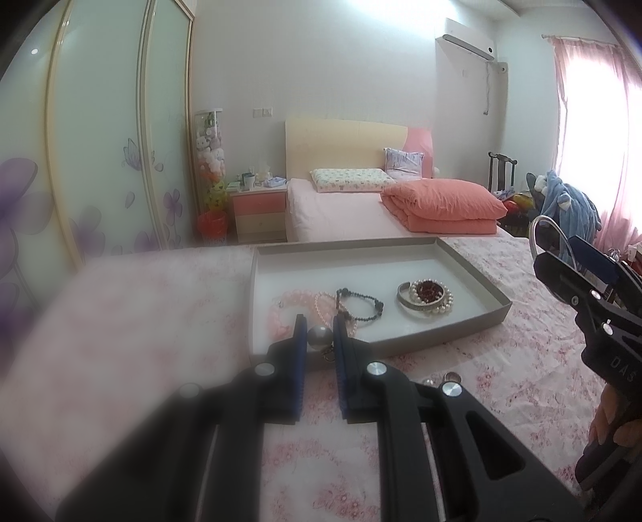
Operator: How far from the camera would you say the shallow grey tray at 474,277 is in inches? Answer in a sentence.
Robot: The picture puts the shallow grey tray at 474,277 at a depth of 13.0 inches.
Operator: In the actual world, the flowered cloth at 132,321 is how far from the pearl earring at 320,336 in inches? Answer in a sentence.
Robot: Measured in 3D, the distance from the flowered cloth at 132,321 to the pearl earring at 320,336 is 11.6 inches.
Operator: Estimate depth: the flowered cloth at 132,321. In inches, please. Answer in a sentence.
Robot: The distance from the camera to the flowered cloth at 132,321 is 10.1 inches.
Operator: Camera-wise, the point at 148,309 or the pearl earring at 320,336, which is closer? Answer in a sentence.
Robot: Between the pearl earring at 320,336 and the point at 148,309, the nearer to the camera turns out to be the pearl earring at 320,336.
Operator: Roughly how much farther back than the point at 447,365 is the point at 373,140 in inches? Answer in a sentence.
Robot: Relative to the point at 447,365, the point at 373,140 is further back by 73.2 inches.
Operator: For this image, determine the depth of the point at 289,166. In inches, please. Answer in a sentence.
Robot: In camera coordinates, the point at 289,166 has a depth of 81.8 inches.
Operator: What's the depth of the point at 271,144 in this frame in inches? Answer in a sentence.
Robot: The z-distance from the camera to the point at 271,144 is 79.6 inches.
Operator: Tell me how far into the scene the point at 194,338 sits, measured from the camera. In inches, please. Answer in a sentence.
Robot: The z-distance from the camera to the point at 194,338 is 9.8 inches.
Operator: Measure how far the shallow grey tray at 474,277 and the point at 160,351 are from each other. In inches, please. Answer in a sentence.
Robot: The distance from the shallow grey tray at 474,277 to the point at 160,351 is 17.4 inches.
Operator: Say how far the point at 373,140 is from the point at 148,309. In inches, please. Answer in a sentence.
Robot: The estimated distance from the point at 148,309 to the point at 373,140 is 90.1 inches.
